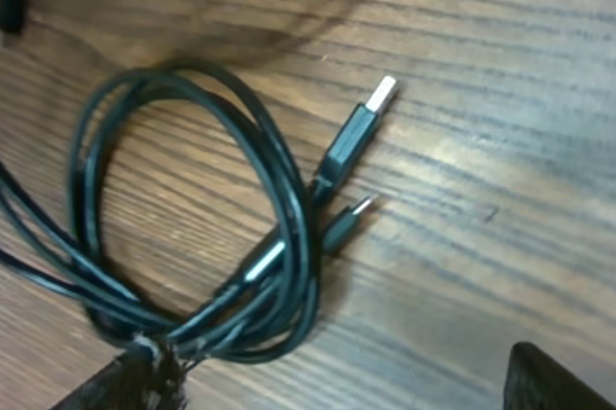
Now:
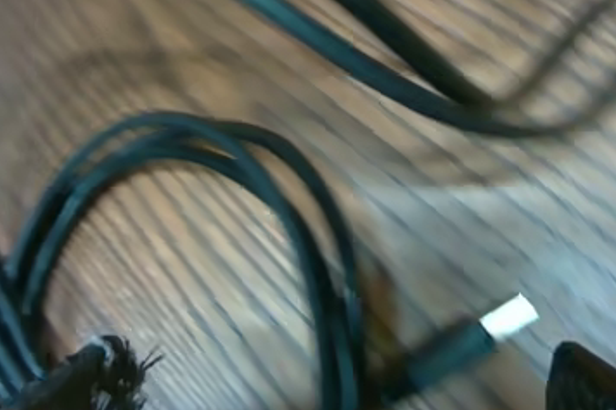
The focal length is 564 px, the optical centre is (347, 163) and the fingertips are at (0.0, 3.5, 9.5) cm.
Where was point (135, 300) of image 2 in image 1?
[160, 218]
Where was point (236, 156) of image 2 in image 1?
[173, 89]
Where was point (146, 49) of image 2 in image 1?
[86, 56]
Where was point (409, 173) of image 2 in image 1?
[289, 41]
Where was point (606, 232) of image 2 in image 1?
[431, 8]
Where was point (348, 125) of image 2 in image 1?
[238, 32]
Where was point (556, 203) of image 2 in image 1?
[390, 7]
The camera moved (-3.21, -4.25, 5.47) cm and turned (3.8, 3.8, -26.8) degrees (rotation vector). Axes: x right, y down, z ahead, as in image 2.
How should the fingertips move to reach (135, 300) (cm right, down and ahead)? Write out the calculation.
Match in image 1: (160, 218)
Lens distortion: small
Corrected for the turn = (160, 218) rotated by (-3.8, -3.8, 26.8) degrees = (104, 155)
Disparity in y = 155 − 300 = -145 px
Pixels from centre = 155 − 163 = -8 px
Depth = (focal length × move down − pixels from centre × move ahead) / disparity = (564 × (-4.25) − (-8) × 5.47) / (-145) = (-2397 − (-43.76)) / (-145) = -2353.24 / (-145) = 16.2 cm
Right of the camera = (x − centre x) × depth / focal length = (135 − 347) × 16.2 / 564 = -6.1 cm
Down from the camera = (y − centre y) × depth / focal length = (300 − 163) × 16.2 / 564 = 3.9 cm
Offset = (right, down, depth) − fingertips = (-6.1, 3.9, 16.2) − (0.0, 3.5, 9.5) = (-6.1, 0.4, 6.7) cm
Between the fingers? no
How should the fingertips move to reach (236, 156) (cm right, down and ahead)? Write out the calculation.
Match in image 1: (173, 89)
Lens distortion: small
Corrected for the turn = (173, 89) rotated by (-3.8, -3.8, 26.8) degrees = (179, 45)
Disparity in y = 45 − 156 = -111 px
Pixels from centre = 45 − 163 = -118 px
Depth = (focal length × move down − pixels from centre × move ahead) / disparity = (564 × (-4.25) − (-118) × 5.47) / (-111) = (-2397 − (-645.46)) / (-111) = -1751.54 / (-111) = 15.8 cm
Right of the camera = (x − centre x) × depth / focal length = (236 − 347) × 15.8 / 564 = -3.1 cm
Down from the camera = (y − centre y) × depth / focal length = (156 − 163) × 15.8 / 564 = -0.2 cm
Offset = (right, down, depth) − fingertips = (-3.1, -0.2, 15.8) − (0.0, 3.5, 9.5) = (-3.1, -3.7, 6.3) cm
Between the fingers? no
